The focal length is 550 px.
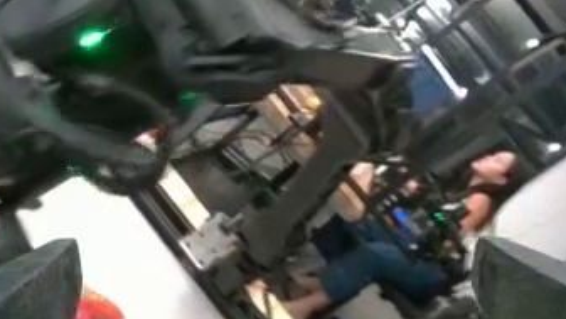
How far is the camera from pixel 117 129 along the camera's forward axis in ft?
0.911

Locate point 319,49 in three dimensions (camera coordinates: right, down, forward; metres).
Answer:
(0.021, -0.068, 0.345)

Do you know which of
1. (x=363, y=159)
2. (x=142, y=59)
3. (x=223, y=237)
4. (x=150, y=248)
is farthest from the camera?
(x=223, y=237)

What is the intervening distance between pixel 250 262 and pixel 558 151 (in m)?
5.295

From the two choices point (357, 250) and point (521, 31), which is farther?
point (521, 31)

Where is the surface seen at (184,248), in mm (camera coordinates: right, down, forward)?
(-144, 129, 777)

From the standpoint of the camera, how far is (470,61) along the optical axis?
494.9 cm

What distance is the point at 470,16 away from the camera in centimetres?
496.5

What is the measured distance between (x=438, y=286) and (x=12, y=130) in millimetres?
2586

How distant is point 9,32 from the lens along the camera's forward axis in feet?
0.743

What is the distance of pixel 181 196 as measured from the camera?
2.937 ft

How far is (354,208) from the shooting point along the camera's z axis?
91.01 inches

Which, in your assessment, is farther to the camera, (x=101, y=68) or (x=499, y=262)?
(x=101, y=68)

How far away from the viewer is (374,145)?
1.794 ft

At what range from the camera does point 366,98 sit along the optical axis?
0.495 metres

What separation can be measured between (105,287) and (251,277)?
0.247 meters

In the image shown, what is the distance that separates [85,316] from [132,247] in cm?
24.6

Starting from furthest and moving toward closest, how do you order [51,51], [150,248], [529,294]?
[150,248], [51,51], [529,294]

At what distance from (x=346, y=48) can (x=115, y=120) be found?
0.594ft

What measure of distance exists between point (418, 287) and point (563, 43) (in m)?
1.376

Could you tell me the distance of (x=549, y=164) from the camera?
17.754 ft

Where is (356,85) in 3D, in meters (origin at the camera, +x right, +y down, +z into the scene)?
(0.056, -0.058, 0.439)

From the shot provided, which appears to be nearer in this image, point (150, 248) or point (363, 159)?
point (363, 159)
